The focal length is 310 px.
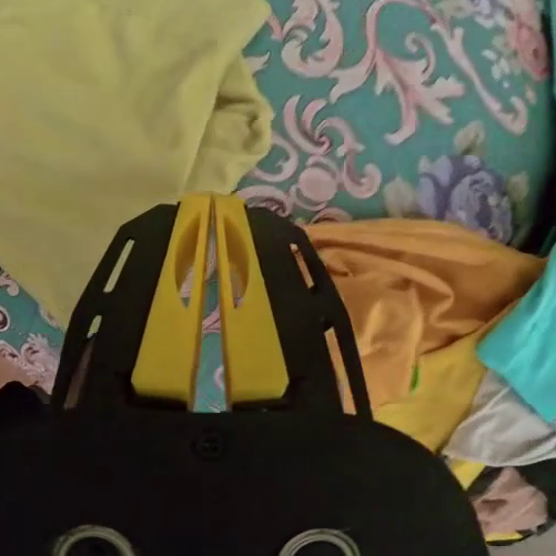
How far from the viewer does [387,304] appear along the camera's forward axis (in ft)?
0.613

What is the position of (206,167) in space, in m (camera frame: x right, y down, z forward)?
(-0.049, -0.077, 0.203)

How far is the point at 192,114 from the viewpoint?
0.195m

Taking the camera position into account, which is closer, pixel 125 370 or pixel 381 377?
pixel 125 370

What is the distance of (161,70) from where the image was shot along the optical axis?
0.606 feet

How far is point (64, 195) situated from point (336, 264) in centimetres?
21.1

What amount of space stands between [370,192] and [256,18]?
0.164 m

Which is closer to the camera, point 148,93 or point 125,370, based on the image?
point 125,370

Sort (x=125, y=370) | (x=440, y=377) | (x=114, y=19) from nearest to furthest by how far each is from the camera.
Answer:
(x=125, y=370)
(x=114, y=19)
(x=440, y=377)

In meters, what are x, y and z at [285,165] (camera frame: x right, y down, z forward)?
(0.008, -0.082, 0.223)

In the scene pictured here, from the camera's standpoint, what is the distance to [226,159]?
204 millimetres

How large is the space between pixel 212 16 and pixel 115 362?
25.2cm

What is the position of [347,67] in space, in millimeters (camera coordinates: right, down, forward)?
(66, -164, 214)

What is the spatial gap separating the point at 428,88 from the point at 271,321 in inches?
10.33

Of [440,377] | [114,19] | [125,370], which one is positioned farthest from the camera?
[440,377]

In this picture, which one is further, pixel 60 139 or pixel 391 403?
pixel 391 403

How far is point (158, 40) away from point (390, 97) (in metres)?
0.197

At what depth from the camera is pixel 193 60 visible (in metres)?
0.184

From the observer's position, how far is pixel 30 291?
20.5cm

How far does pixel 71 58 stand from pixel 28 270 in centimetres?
18.6

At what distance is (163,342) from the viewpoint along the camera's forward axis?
0.226 feet

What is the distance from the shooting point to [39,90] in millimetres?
172

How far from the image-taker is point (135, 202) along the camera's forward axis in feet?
0.674
